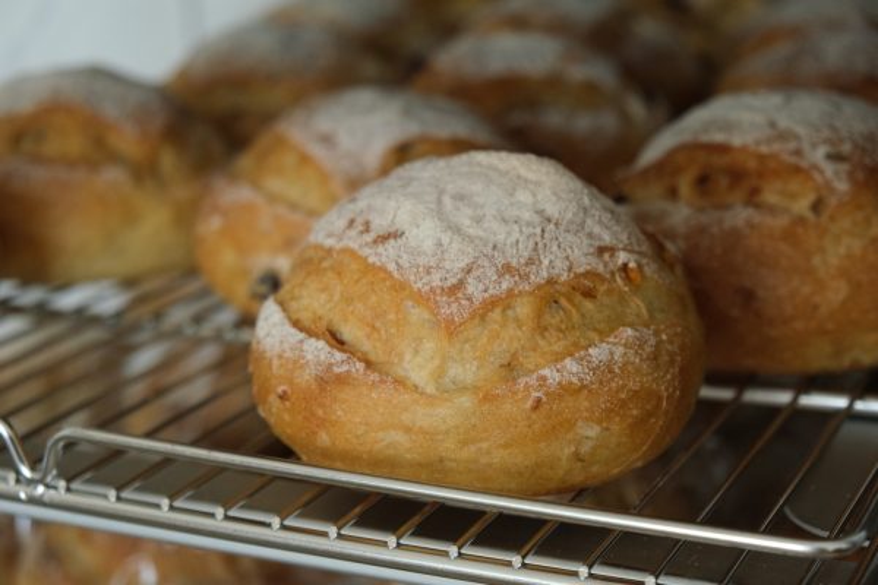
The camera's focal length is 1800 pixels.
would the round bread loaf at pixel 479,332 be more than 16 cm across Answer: No.
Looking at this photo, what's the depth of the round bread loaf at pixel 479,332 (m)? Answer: 0.501
